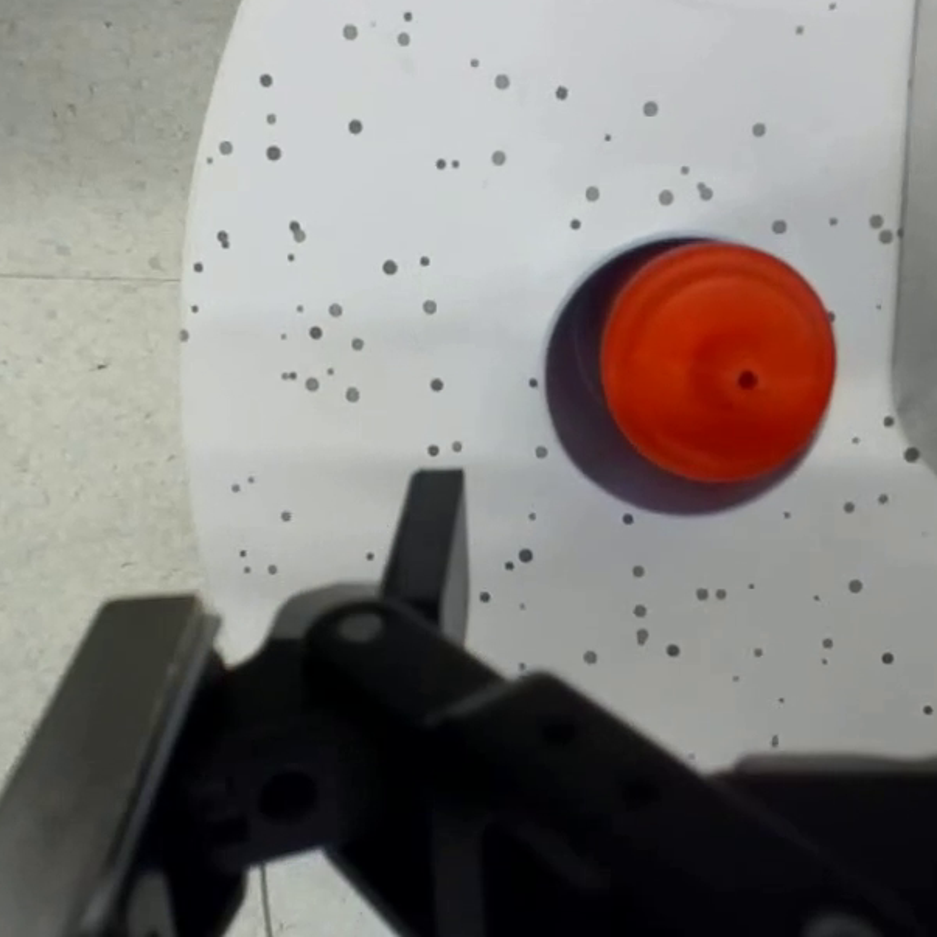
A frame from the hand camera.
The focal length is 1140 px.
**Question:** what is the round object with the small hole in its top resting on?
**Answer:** it's on a white surface with grey speckles.

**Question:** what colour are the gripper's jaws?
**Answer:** black and dark grey

**Question:** Let's figure out how wide the item at (717, 362) is. Give it in metres.
**Answer:** 0.033m.

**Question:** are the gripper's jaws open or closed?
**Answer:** open

